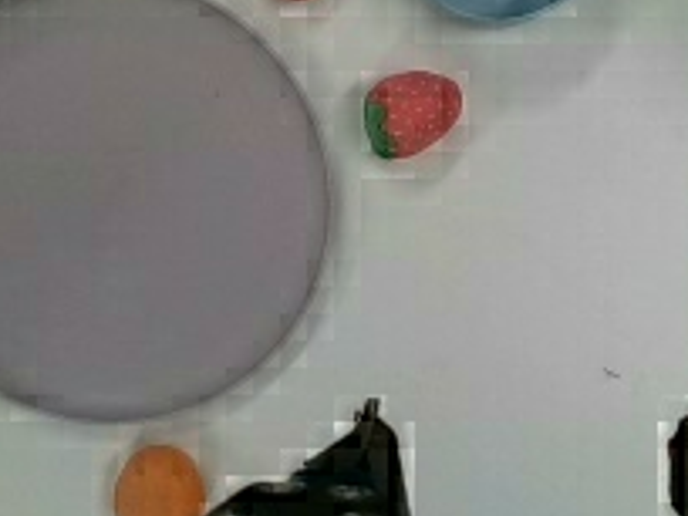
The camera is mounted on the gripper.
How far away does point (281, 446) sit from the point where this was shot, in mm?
Looks like 533 mm.
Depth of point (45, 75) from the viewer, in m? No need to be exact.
That's 0.53 m.
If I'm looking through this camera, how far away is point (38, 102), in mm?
Estimated at 530 mm.
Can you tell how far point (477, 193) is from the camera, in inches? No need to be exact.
Around 21 in.
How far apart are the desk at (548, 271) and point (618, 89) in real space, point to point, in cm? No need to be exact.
The distance is about 10 cm.
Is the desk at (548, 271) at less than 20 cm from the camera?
No.
